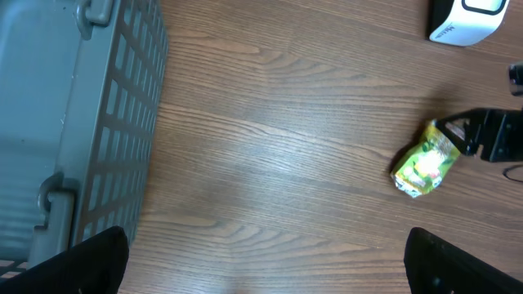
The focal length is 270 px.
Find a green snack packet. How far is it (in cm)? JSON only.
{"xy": [420, 171], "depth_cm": 41.3}
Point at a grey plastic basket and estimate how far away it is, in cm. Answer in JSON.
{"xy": [84, 51], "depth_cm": 17.2}
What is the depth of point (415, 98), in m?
0.459
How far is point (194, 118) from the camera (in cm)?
41.5
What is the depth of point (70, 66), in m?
0.394
